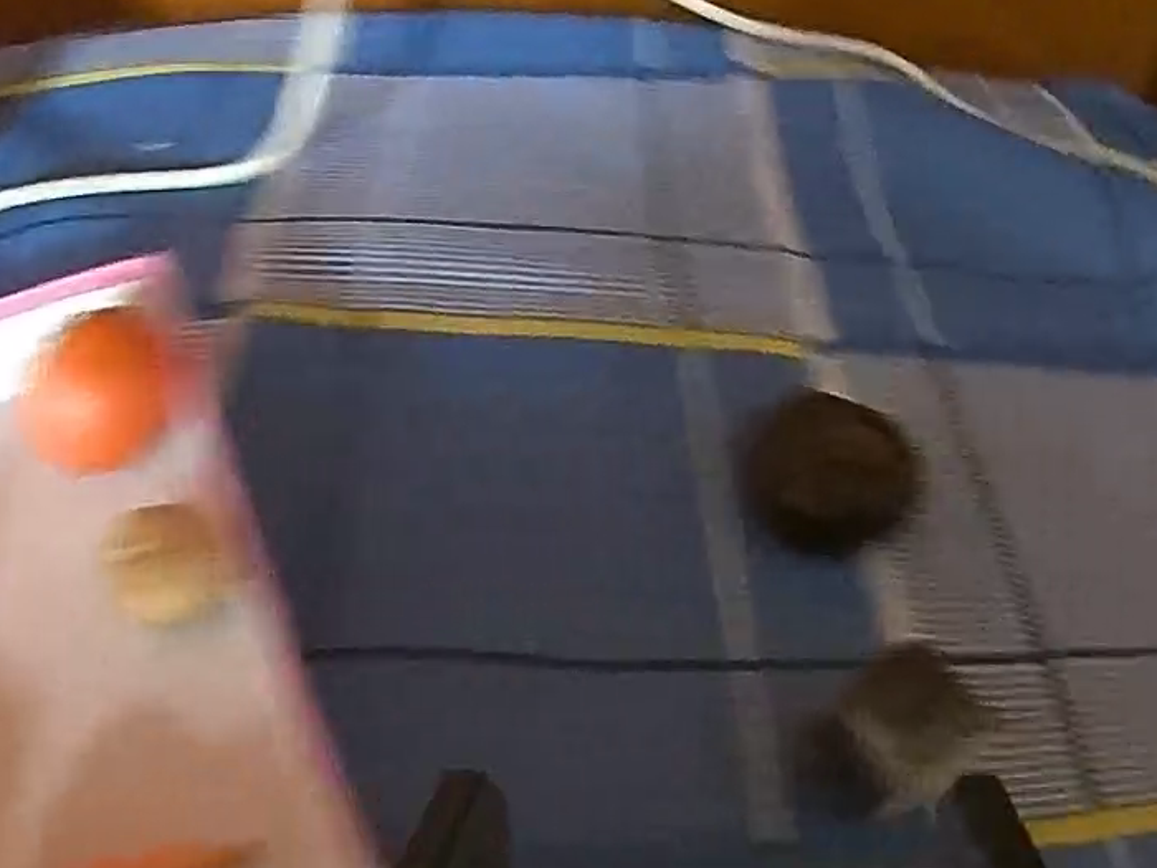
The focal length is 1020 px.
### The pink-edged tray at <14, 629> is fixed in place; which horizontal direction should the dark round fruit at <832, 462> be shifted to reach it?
left

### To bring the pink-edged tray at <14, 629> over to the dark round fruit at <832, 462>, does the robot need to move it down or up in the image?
up

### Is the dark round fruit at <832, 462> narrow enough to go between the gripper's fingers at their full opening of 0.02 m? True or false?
false

